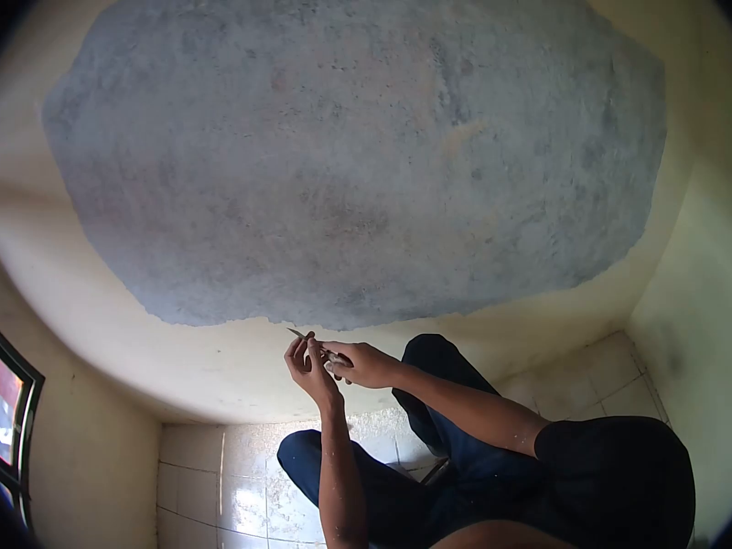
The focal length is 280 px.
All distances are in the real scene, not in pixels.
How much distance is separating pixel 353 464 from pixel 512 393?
34.43 inches

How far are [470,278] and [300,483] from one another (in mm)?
576

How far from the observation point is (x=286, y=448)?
486mm

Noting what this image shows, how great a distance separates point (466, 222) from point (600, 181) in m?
0.355

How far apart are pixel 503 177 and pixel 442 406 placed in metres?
0.407

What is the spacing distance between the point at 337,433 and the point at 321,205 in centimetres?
40.1

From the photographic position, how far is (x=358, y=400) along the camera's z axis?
1.092 m

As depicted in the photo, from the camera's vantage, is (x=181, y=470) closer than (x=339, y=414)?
No

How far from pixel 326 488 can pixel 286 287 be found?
1.333 ft

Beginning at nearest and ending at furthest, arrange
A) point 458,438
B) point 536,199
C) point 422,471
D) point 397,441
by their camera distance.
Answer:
1. point 458,438
2. point 536,199
3. point 422,471
4. point 397,441

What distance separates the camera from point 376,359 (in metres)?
0.455

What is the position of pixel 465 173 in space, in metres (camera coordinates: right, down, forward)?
(0.167, -0.170, 0.437)

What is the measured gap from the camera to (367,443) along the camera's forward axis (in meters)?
1.031

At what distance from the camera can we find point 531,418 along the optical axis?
340 millimetres

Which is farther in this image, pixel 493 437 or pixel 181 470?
pixel 181 470

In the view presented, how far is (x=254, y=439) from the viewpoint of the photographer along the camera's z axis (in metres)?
1.123

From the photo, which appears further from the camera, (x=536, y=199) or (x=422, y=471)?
(x=422, y=471)

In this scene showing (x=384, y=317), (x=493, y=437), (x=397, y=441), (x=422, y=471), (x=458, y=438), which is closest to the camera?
(x=493, y=437)

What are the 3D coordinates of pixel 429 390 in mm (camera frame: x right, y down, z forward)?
(99, 184, 414)

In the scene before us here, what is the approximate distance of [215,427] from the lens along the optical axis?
3.981 feet

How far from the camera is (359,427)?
108.8 centimetres

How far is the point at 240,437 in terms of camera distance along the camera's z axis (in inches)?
44.54

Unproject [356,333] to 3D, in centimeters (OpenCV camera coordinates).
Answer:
(-2.4, 14.6, 69.4)
